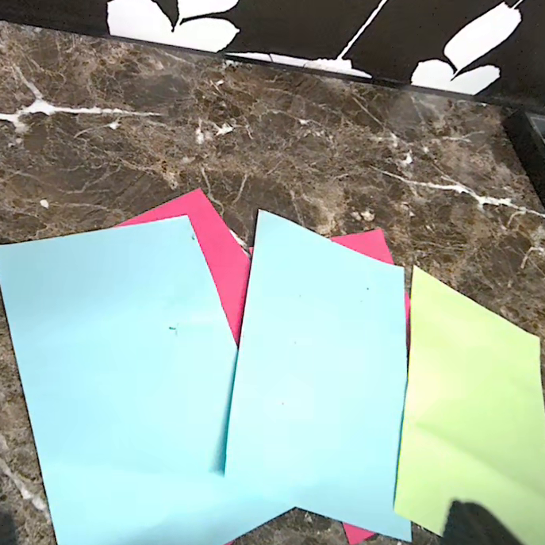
approx. length of the blue paper at (320,386): 20.7 cm
the light green paper at (473,420)/the light blue sheet at (113,307) closer to camera: the light blue sheet
